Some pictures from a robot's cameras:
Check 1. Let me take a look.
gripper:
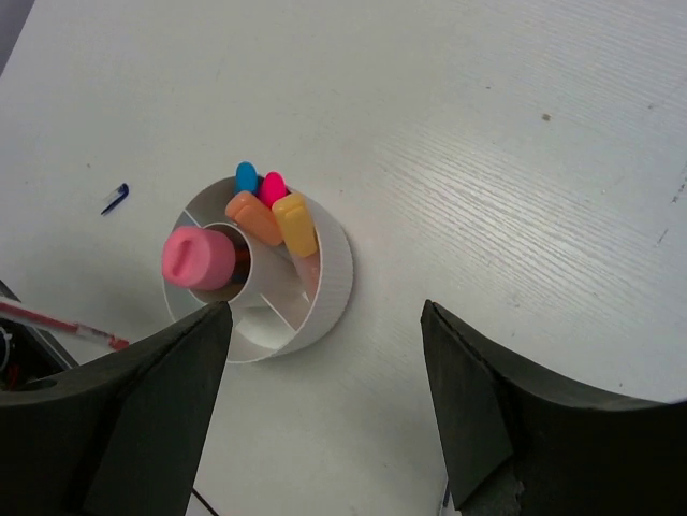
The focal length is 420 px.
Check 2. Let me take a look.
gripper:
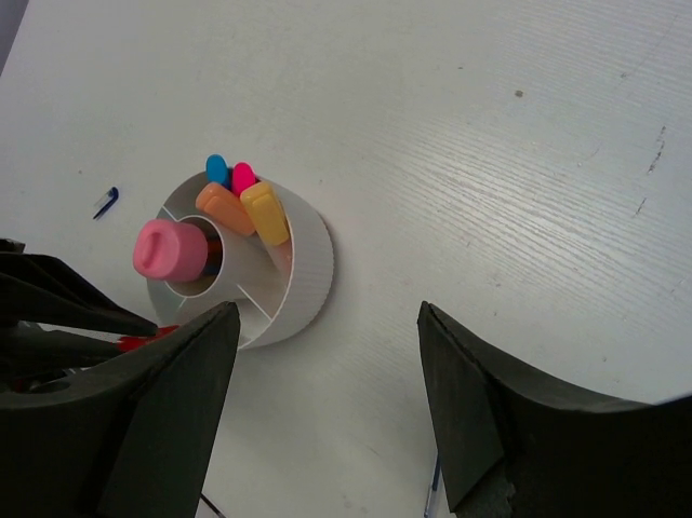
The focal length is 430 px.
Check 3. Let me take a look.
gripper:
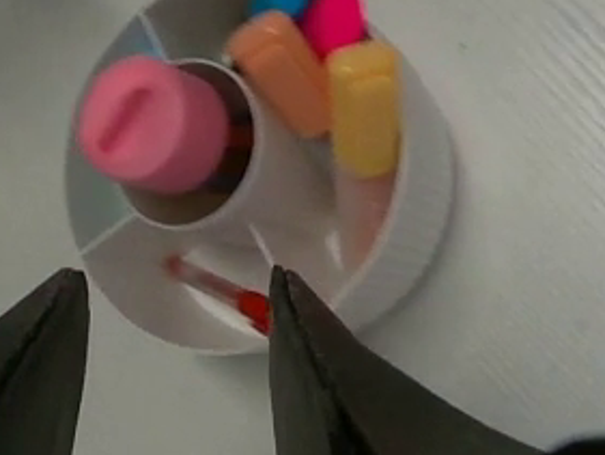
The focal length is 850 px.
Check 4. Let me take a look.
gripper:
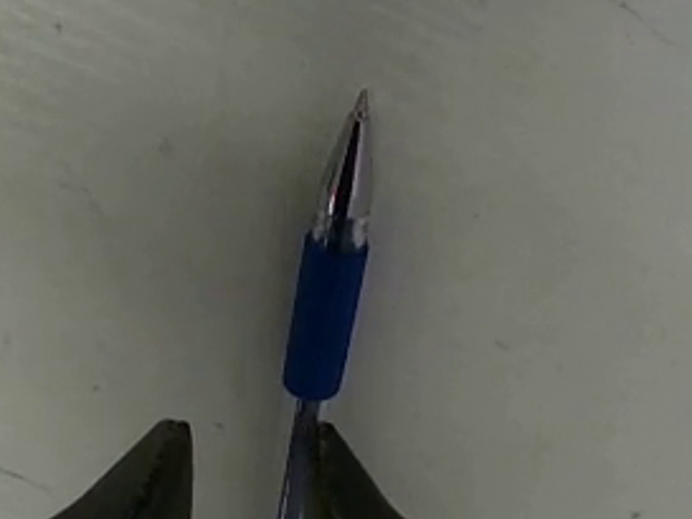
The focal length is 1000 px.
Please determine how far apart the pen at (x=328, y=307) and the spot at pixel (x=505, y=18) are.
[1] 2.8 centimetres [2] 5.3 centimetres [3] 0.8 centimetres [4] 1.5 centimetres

2

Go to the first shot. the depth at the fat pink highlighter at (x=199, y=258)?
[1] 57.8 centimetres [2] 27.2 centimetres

2

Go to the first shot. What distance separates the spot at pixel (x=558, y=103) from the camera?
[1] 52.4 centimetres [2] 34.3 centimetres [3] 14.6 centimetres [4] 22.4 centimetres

2

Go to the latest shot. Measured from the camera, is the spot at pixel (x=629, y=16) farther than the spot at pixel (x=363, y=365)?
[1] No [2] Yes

1

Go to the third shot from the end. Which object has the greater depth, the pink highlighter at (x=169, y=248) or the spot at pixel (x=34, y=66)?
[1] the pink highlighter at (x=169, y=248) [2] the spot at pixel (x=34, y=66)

2

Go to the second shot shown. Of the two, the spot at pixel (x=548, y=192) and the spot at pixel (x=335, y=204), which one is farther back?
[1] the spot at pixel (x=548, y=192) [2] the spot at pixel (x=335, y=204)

2

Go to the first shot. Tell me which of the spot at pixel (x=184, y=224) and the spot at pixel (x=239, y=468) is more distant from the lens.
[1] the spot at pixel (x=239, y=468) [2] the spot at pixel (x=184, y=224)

1

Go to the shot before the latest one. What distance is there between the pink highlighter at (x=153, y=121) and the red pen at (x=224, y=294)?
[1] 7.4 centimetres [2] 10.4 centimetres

2

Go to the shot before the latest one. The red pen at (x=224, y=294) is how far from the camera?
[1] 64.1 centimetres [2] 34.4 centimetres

2

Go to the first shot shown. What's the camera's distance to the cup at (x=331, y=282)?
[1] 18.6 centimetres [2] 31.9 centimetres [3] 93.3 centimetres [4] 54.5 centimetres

2

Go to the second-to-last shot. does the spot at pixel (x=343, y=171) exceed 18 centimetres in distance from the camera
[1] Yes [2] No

1

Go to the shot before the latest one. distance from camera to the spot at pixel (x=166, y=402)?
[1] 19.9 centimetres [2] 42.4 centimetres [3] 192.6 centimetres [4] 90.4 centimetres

2

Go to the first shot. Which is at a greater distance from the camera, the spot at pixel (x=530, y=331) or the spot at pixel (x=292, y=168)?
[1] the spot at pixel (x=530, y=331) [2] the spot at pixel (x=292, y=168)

2

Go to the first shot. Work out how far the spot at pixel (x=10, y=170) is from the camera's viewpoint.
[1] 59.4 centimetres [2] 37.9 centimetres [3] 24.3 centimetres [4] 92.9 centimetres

1

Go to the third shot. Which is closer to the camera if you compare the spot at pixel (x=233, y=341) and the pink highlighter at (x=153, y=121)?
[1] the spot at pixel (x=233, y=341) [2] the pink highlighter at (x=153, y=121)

2

